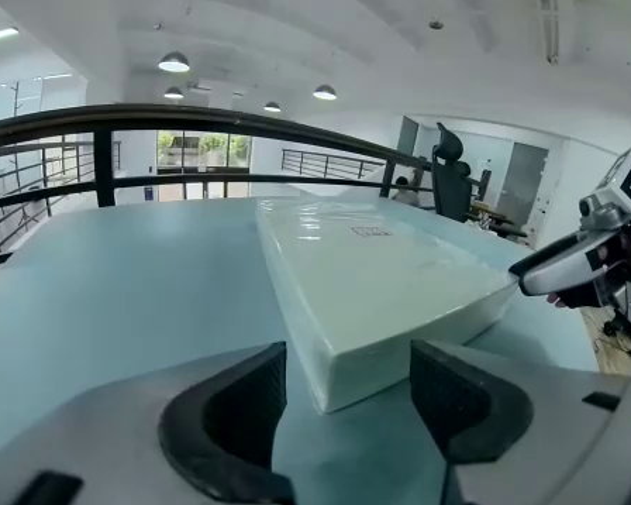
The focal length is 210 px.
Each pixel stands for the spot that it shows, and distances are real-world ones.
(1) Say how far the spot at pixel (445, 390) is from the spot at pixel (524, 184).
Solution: roughly 624.5 cm
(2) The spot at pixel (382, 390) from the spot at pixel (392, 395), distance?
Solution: roughly 1.5 cm
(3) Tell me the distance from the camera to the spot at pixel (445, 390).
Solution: roughly 6.2 cm
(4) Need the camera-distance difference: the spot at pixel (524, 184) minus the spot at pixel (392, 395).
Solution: roughly 335.4 cm
